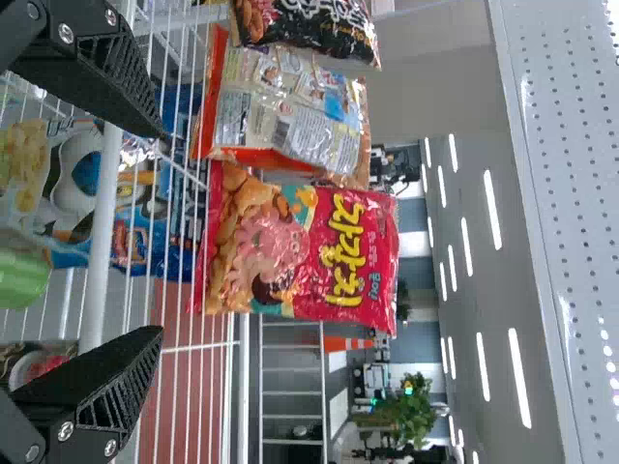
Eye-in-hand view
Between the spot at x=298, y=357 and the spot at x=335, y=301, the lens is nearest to the spot at x=335, y=301.
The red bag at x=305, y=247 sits 407 mm from the camera.
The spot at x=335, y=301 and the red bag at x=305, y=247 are 65 mm apart.
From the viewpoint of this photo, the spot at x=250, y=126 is 414 mm away.
